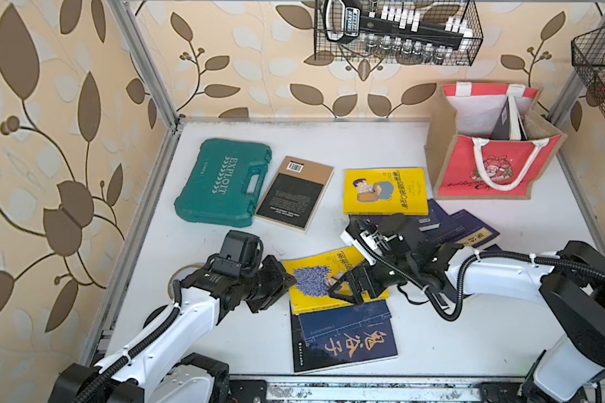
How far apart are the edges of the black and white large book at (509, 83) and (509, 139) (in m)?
0.156
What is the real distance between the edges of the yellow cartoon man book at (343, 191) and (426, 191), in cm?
21.2
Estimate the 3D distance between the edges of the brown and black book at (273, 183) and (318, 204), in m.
0.136
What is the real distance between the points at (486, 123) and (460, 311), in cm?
61.0
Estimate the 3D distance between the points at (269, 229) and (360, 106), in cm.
47.3
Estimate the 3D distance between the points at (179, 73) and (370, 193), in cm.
63.5
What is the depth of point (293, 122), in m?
1.216
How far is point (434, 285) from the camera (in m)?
0.655
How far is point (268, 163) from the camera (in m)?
1.093
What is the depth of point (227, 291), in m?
0.619
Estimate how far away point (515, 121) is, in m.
0.926
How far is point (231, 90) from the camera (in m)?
1.177
